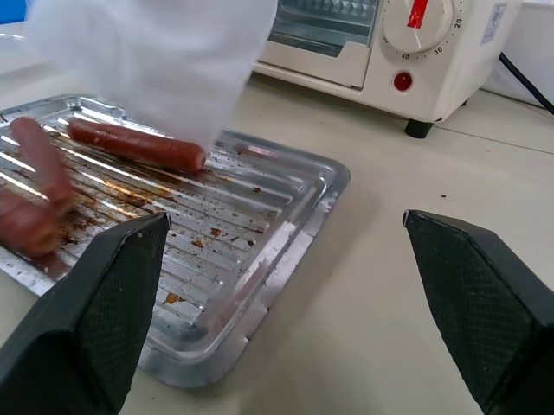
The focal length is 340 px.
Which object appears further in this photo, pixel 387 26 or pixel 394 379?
pixel 387 26

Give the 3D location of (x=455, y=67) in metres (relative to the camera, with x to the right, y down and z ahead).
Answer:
(0.122, -0.091, 0.221)

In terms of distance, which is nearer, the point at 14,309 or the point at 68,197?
the point at 14,309

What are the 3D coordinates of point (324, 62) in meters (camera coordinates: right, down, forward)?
(0.042, -0.112, 0.263)

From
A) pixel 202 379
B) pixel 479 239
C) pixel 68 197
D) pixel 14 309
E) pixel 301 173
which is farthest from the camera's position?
pixel 301 173

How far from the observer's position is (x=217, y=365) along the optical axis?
0.101 m

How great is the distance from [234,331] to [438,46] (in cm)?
21.2

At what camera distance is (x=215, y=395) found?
0.098m

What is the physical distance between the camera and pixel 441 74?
0.728 ft

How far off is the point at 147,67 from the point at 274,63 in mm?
135

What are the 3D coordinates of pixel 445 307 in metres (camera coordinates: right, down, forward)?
(0.041, 0.024, 0.079)

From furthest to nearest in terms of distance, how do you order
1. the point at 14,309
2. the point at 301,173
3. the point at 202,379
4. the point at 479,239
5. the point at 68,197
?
the point at 301,173 → the point at 68,197 → the point at 14,309 → the point at 202,379 → the point at 479,239

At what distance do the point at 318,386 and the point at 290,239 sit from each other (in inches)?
2.36

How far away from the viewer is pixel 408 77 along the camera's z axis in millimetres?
232

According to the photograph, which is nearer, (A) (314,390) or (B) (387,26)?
(A) (314,390)

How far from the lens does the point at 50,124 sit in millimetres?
237

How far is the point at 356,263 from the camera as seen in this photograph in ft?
0.485

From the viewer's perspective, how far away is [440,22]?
204mm

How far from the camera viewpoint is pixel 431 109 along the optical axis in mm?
237

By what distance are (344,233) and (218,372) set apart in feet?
0.299

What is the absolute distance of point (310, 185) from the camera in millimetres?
187

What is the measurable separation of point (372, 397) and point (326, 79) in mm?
234

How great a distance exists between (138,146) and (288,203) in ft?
0.303
